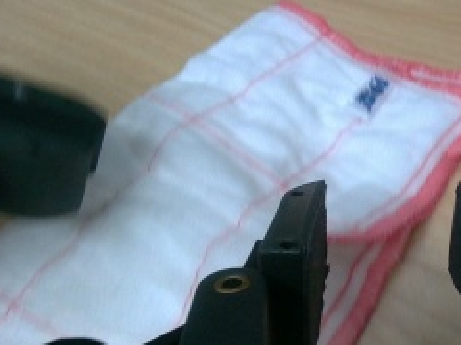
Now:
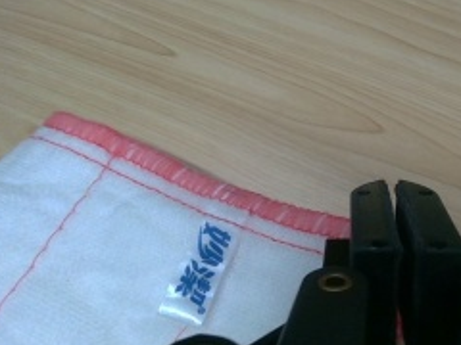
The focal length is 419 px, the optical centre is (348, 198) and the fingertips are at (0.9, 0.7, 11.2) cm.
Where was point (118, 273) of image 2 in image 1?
[323, 85]
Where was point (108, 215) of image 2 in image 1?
[318, 60]
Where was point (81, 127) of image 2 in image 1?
[305, 14]
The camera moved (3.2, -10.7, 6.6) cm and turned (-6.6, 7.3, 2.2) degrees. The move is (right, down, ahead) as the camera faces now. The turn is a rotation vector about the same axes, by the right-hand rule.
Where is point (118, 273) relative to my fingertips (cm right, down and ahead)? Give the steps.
In image 1: (323, 85)
Lens distortion: small
Corrected for the turn = (323, 85) rotated by (6.6, -7.3, -2.2) degrees = (261, 31)
Shift in y = 31 - 273 = -242 px
Pixels from centre = 31 - 198 = -167 px
Depth = (focal length · move down - pixels from centre · move ahead) / shift = (419 · (-10.7) - (-167) · 6.6) / (-242) = (-4483.3 - (-1102.2)) / (-242) = -3381.1 / (-242) = 14.0 cm
Right of the camera = (x - centre x) · depth / focal length = (118 - 348) · 14.0 / 419 = -7.7 cm
Down from the camera = (y - centre y) · depth / focal length = (273 - 198) · 14.0 / 419 = 2.5 cm
Offset = (right, down, depth) - fingertips = (-7.7, 2.5, 14.0) - (0.9, 0.7, 11.2) = (-8.6, 1.8, 2.8) cm
Would closing now pinch that exact spot? no
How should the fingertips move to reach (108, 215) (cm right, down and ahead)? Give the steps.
In image 1: (318, 60)
Lens distortion: small
Corrected for the turn = (318, 60) rotated by (6.6, -7.3, -2.2) degrees = (254, 3)
Shift in y = 3 - 215 = -212 px
Pixels from centre = 3 - 198 = -195 px
Depth = (focal length · move down - pixels from centre · move ahead) / shift = (419 · (-10.7) - (-195) · 6.6) / (-212) = (-4483.3 - (-1287)) / (-212) = -3196.3 / (-212) = 15.1 cm
Right of the camera = (x - centre x) · depth / focal length = (108 - 348) · 15.1 / 419 = -8.6 cm
Down from the camera = (y - centre y) · depth / focal length = (215 - 198) · 15.1 / 419 = 0.6 cm
Offset = (right, down, depth) - fingertips = (-8.6, 0.6, 15.1) - (0.9, 0.7, 11.2) = (-9.5, -0.1, 3.9) cm
Would closing now pinch that exact spot? no
